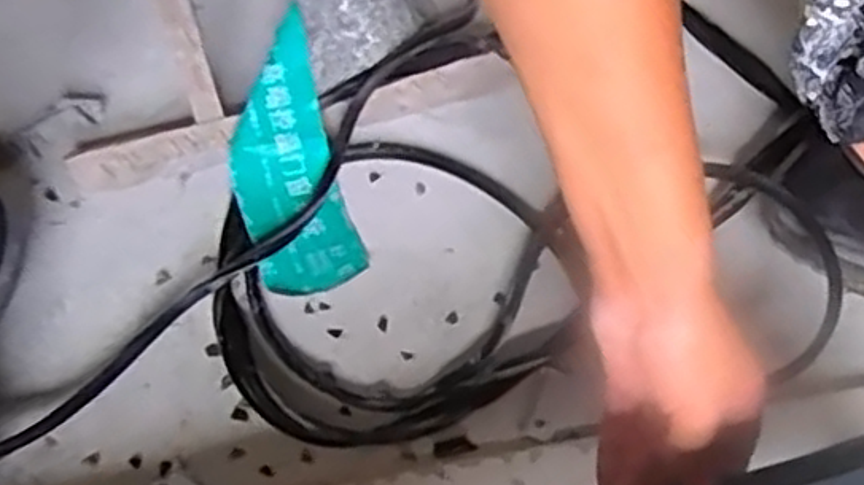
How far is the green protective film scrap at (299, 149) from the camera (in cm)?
63.5
